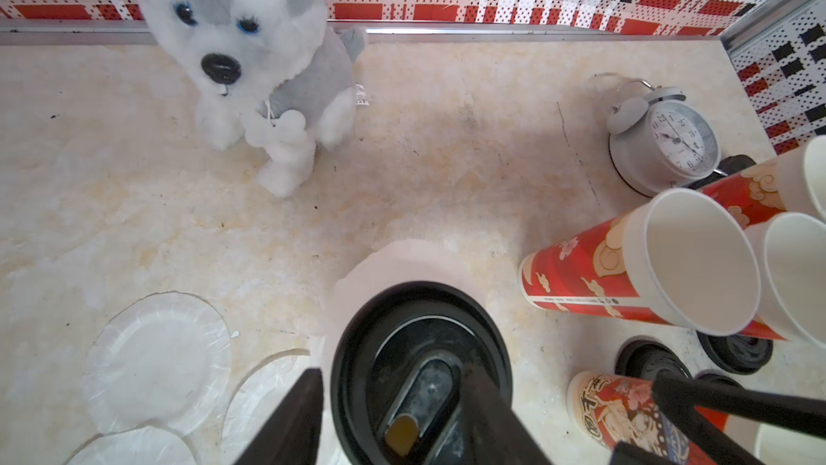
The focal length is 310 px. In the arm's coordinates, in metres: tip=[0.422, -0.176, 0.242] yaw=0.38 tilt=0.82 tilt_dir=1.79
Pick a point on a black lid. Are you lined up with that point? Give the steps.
Black lid: at (421, 331)
Going straight down, the gripper lands at: (374, 365)
Gap right in the picture: about 0.020 m
Gap up in the picture: about 0.013 m
Picture right, in the arm's axes = (cos(yaw), sin(yaw)) = (cos(0.38), sin(0.38)) = (0.929, 0.371)
Picture up, in the arm's axes = (-sin(yaw), cos(yaw)) = (-0.371, 0.929)
Move = gap right * picture right + gap up * picture up = 0.020 * (0.929, 0.371) + 0.013 * (-0.371, 0.929) = (0.014, 0.019) m
New position = tip + move = (0.422, -0.176) + (0.014, 0.019) = (0.436, -0.157) m
Length of the move = sqrt(0.014^2 + 0.019^2) = 0.024 m
Lined up (within 0.02 m)? 0.024 >= 0.02, so no
